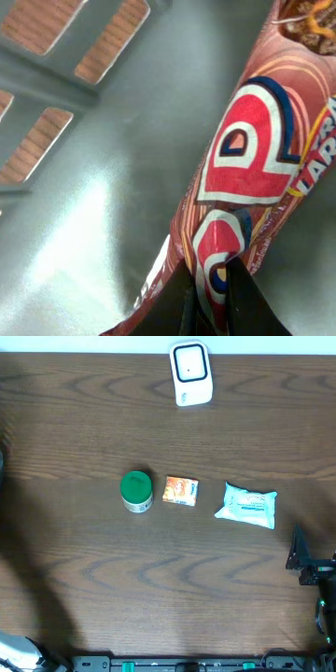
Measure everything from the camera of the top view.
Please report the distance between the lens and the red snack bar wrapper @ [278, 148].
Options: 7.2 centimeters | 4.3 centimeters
7.2 centimeters

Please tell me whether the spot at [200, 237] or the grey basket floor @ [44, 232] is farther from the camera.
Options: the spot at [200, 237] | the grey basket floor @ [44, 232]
the grey basket floor @ [44, 232]

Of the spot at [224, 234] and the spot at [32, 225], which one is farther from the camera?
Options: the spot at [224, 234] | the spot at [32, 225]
the spot at [32, 225]

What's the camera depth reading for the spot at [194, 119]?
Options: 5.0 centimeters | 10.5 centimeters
10.5 centimeters

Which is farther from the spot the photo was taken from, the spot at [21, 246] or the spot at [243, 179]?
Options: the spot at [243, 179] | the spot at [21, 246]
the spot at [21, 246]

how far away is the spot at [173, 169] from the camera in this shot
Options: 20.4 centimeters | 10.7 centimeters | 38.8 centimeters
10.7 centimeters

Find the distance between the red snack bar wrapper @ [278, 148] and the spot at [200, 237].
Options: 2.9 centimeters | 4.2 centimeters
2.9 centimeters

